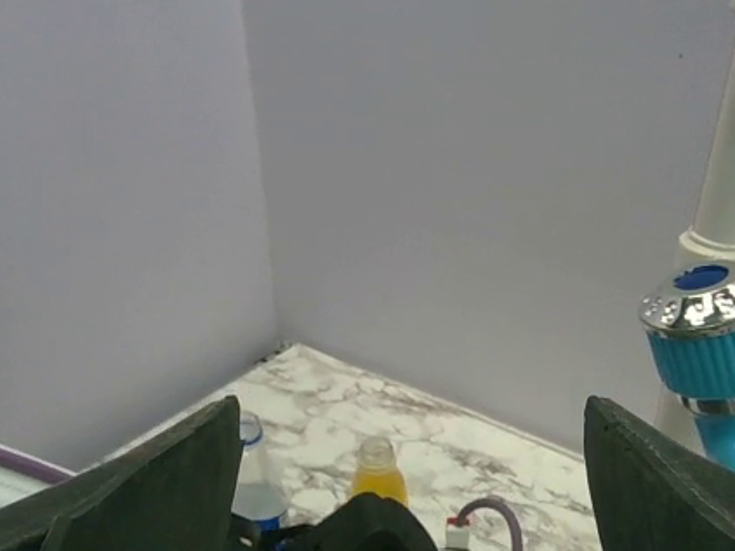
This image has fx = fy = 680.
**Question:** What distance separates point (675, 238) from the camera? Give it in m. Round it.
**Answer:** Around 0.69 meters.

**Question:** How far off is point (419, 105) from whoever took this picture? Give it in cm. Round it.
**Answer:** Around 83 centimeters.

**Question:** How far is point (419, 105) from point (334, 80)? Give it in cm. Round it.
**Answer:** Around 13 centimeters.

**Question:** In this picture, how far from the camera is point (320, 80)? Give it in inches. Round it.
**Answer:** Around 36 inches.

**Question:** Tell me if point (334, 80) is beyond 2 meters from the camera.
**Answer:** No.

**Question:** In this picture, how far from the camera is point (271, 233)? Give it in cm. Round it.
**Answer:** Around 108 centimeters.

